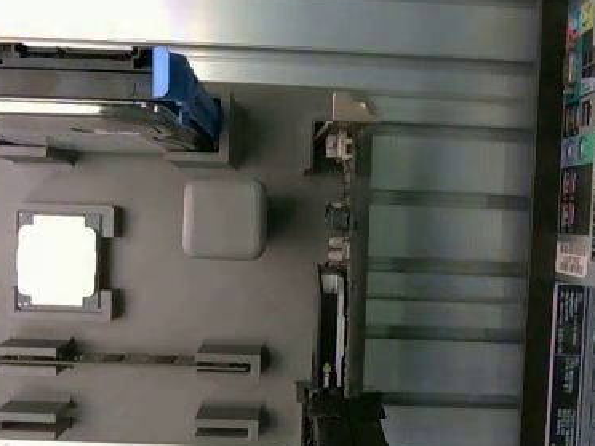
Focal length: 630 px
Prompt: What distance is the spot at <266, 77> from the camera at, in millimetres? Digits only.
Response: 369

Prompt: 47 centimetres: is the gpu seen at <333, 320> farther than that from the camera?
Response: nope

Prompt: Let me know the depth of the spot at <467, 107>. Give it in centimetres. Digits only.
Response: 36.7

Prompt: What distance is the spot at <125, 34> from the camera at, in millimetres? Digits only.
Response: 370

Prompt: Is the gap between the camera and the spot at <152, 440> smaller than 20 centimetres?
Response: nope

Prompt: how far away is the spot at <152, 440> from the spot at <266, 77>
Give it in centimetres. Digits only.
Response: 22.1

